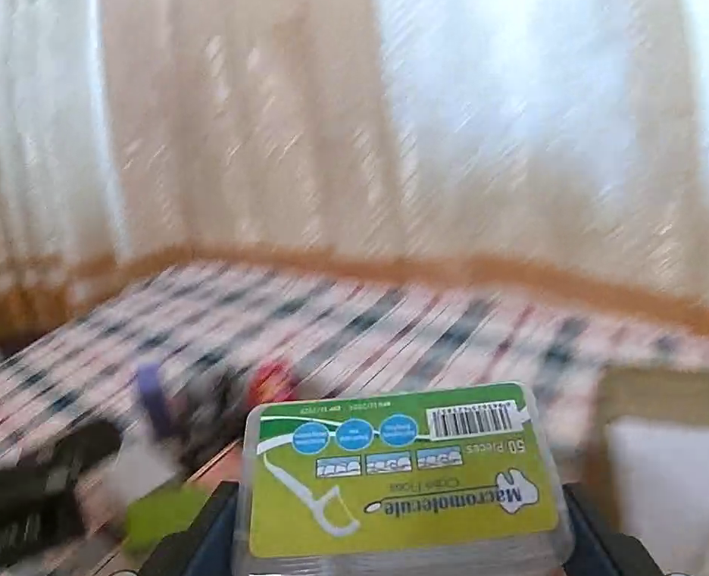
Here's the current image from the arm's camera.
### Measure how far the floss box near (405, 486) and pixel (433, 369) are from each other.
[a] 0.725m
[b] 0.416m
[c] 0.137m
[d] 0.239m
[d]

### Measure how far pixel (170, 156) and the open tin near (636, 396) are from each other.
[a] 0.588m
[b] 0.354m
[a]

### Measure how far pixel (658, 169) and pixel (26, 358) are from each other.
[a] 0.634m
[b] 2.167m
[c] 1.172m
[a]

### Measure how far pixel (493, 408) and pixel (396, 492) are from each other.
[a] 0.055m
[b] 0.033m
[b]

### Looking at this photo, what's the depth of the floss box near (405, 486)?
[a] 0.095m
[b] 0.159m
[a]

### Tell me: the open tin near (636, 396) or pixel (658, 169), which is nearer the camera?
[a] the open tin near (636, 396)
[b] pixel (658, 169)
[a]

